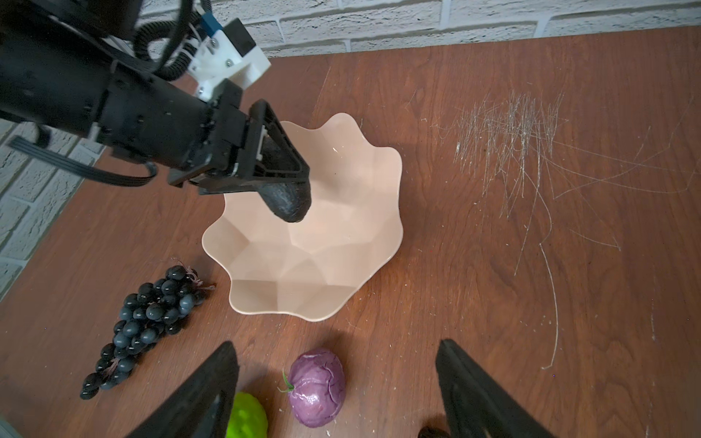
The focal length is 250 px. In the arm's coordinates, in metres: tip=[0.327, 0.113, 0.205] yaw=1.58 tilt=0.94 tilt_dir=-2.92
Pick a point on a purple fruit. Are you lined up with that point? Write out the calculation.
Purple fruit: pixel (315, 391)
Where the gripper would land if lowered vertically: (385, 344)
Gap right in the picture ≈ -0.062 m
Gap up in the picture ≈ -0.035 m
Picture right, in the arm's axes = (cos(yaw), sin(yaw)) = (cos(1.58), sin(1.58)) = (-0.009, 1.000)
Picture up, in the arm's axes = (-sin(yaw), cos(yaw)) = (-1.000, -0.009)
Move = gap right · picture right + gap up · picture up = -0.062 · (-0.009, 1.000) + (-0.035) · (-1.000, -0.009) = (0.036, -0.062) m
Target = tip + move = (0.327, 0.113) + (0.036, -0.062) = (0.363, 0.051) m
Length of the move = √(0.036² + (-0.062)²) = 0.072 m
Lined up (within 0.02 m)? 0.072 ≥ 0.02, so no
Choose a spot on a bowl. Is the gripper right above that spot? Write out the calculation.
Bowl: pixel (300, 266)
Where the gripper would land if lowered vertically: (385, 344)
Gap right in the picture ≈ -0.098 m
Gap up in the picture ≈ 0.082 m
Picture right, in the arm's axes = (cos(yaw), sin(yaw)) = (cos(1.58), sin(1.58)) = (-0.009, 1.000)
Picture up, in the arm's axes = (-sin(yaw), cos(yaw)) = (-1.000, -0.009)
Move = gap right · picture right + gap up · picture up = -0.098 · (-0.009, 1.000) + 0.082 · (-1.000, -0.009) = (-0.081, -0.099) m
Target = tip + move = (0.327, 0.113) + (-0.081, -0.099) = (0.246, 0.014) m
Length of the move = √((-0.081)² + (-0.099)²) = 0.128 m
Lined up (within 0.02 m)? 0.128 ≥ 0.02, so no
